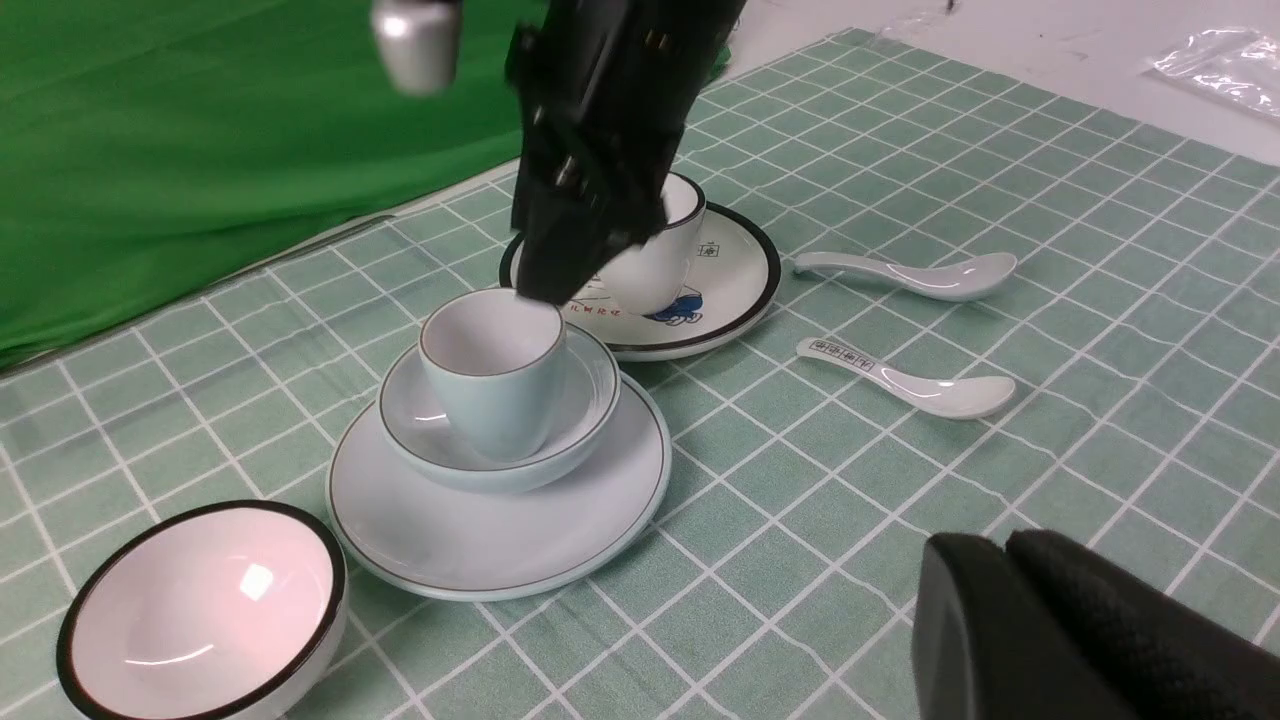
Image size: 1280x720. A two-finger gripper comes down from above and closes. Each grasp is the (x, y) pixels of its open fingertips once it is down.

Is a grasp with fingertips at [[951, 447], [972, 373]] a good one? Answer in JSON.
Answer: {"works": true}

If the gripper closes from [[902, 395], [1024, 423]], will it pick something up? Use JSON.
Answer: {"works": false, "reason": "slips"}

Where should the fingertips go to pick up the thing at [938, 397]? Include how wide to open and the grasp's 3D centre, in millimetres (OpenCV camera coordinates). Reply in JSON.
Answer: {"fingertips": [[920, 432], [944, 375]], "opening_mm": 54, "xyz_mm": [169, 19, 527]}

